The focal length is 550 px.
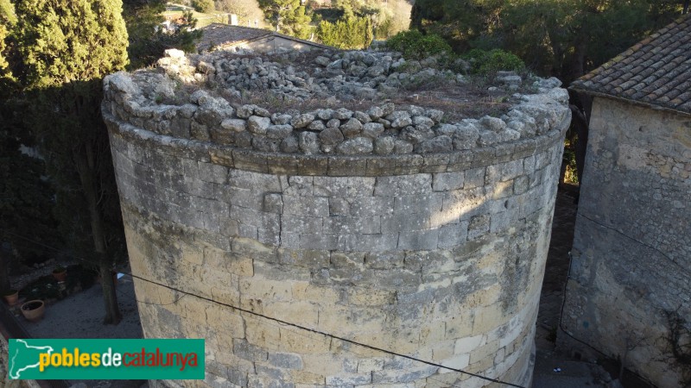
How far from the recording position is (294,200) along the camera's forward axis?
5.11 m

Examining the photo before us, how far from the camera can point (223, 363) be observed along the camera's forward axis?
6.17 metres

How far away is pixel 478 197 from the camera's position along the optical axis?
5438 millimetres

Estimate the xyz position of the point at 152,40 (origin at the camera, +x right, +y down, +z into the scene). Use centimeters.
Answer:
(-404, -321, 1155)

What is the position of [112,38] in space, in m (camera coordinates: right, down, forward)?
(-3.51, -2.35, 8.32)

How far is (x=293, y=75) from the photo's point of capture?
28.8ft

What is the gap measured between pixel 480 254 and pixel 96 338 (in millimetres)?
7255

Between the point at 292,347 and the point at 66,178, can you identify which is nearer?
the point at 292,347

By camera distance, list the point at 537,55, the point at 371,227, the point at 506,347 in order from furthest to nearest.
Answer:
the point at 537,55 > the point at 506,347 > the point at 371,227

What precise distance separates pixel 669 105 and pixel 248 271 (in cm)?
621

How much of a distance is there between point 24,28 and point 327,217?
5805 mm

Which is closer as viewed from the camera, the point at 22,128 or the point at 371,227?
the point at 371,227

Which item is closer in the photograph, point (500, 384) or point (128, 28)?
point (500, 384)

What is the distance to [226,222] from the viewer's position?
5.41m

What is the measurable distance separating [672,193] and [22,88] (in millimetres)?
10668

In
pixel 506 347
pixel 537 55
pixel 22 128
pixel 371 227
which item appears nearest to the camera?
pixel 371 227

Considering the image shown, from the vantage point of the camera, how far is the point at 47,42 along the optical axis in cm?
790

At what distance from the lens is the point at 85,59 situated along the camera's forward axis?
8164mm

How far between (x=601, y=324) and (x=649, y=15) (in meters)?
7.68

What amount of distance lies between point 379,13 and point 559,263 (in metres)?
29.8

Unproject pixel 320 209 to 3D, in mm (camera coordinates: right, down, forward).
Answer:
(-228, 148, 5125)

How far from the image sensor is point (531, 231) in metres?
6.18

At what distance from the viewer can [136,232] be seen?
6383mm
